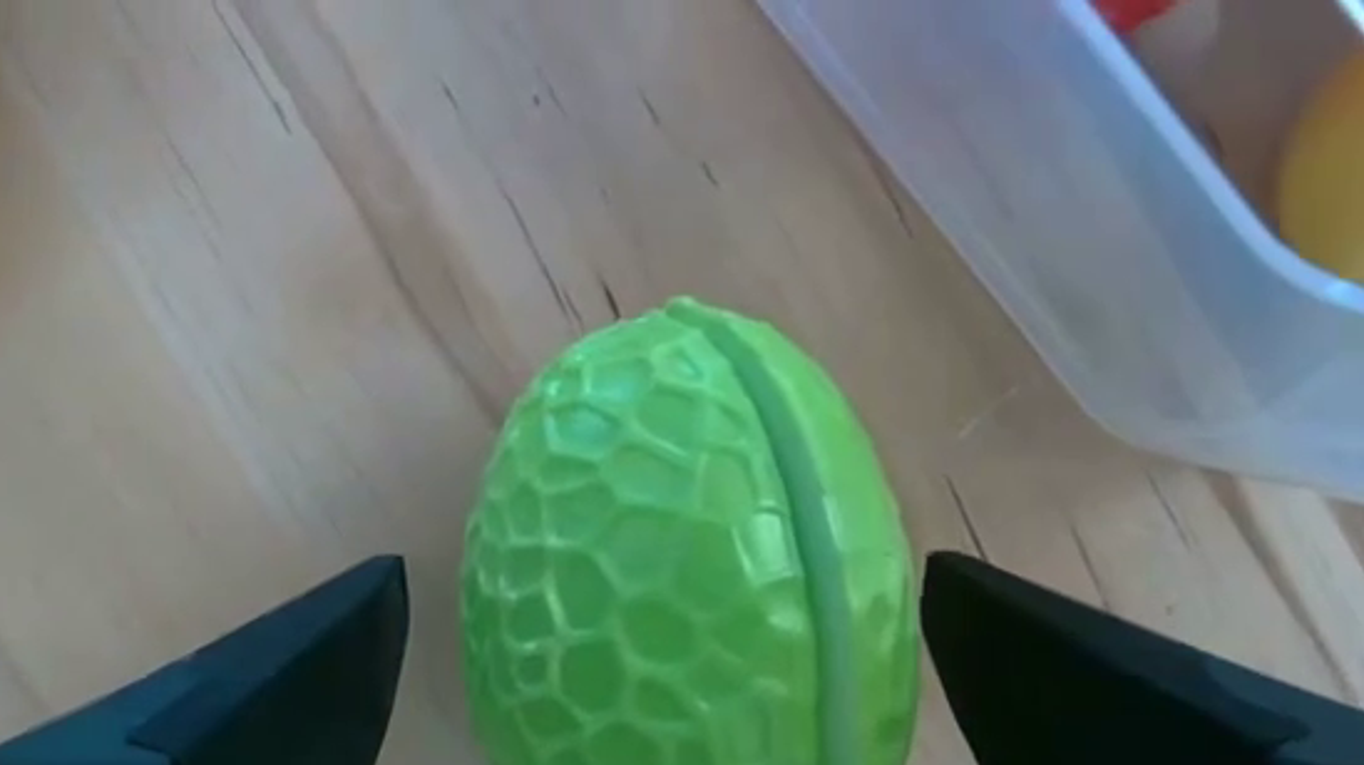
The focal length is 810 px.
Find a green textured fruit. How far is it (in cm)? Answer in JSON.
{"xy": [696, 597], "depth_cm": 7.2}
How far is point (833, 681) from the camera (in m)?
0.074
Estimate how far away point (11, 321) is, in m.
0.114
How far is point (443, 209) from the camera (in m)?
0.113
